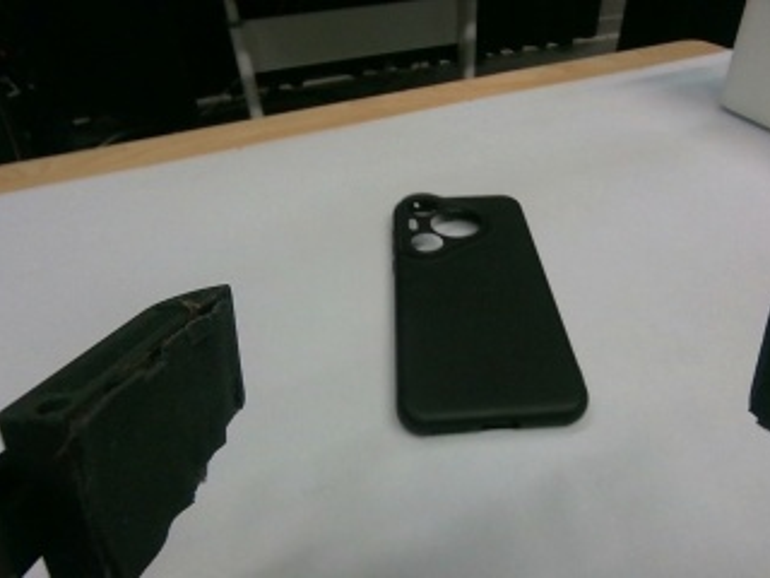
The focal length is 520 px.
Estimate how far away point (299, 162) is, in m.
0.374
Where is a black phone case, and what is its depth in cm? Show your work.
Location: (482, 316)
Endpoints: (395, 315), (553, 307)
Size in pixels = sqrt((553 - 395)^2 + (315 - 307)^2) = 158 px
Real size: about 7.5 cm
Distance = focal length * real size / size in pixels = 520 * 7.5 / 158 = 24.7 cm
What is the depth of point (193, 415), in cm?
7.6
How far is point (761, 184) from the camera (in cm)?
35.8
